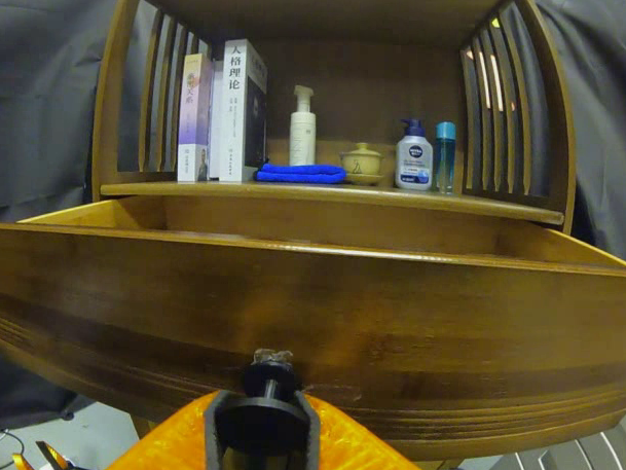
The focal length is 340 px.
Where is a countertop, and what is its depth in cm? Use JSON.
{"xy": [476, 205], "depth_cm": 28.8}
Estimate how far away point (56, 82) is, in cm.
73.1
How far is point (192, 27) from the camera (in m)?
0.493
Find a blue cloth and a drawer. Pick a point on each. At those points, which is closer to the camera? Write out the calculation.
Blue cloth: at (300, 173), depth ~ 49.3 cm
Drawer: at (324, 323), depth ~ 14.6 cm
Comparison: 14.6 < 49.3
Answer: drawer
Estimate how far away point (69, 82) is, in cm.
76.2
